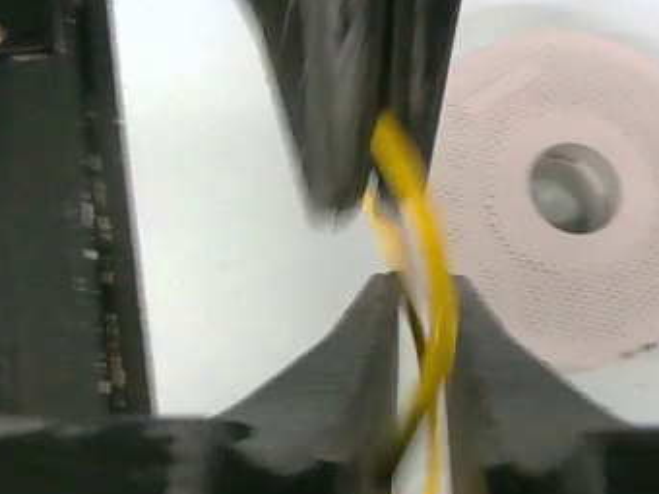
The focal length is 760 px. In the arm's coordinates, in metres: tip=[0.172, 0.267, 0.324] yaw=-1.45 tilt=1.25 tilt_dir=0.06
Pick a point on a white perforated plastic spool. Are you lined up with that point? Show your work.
White perforated plastic spool: at (596, 299)
Going straight down, the gripper lands at: (334, 418)
Error right in the image ~ 0.135 m
Error up in the image ~ 0.058 m
Image right, in the arm's axes = (cos(yaw), sin(yaw)) = (cos(-1.45), sin(-1.45)) = (0.121, -0.993)
Image up, in the arm's axes = (-sin(yaw), cos(yaw)) = (0.993, 0.121)
Move = error right * image right + error up * image up = 0.135 * (0.121, -0.993) + 0.058 * (0.993, 0.121) = (0.074, -0.127) m
New position = tip + move = (0.172, 0.267) + (0.074, -0.127) = (0.246, 0.140) m
Length of the move = sqrt(0.074**2 + (-0.127)**2) = 0.147 m
Lined up (within 0.02 m)? 0.147 >= 0.02, so no
